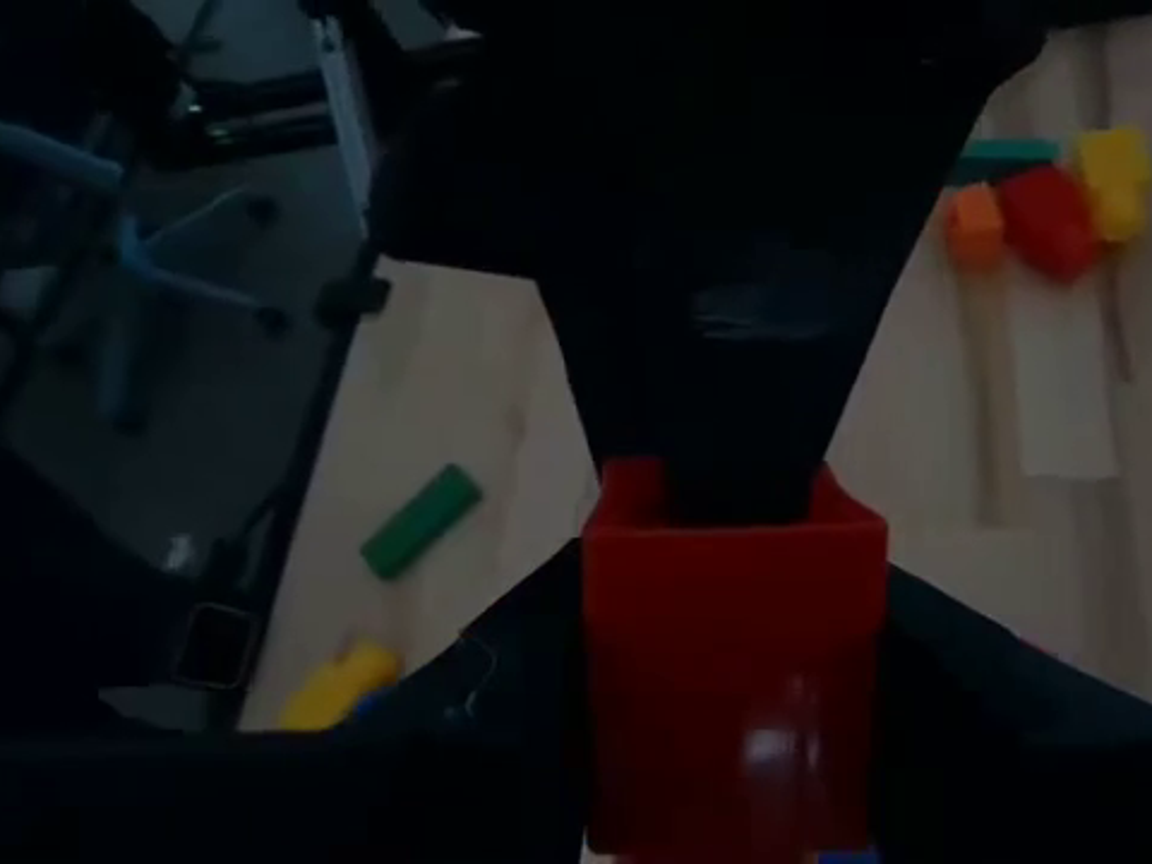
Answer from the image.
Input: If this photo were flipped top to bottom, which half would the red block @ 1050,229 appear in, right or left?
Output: Right
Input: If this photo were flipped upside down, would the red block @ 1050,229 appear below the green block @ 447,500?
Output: Yes
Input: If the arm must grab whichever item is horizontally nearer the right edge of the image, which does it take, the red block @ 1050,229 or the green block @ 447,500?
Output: The red block
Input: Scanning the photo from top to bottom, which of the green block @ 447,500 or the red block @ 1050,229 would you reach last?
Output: The green block
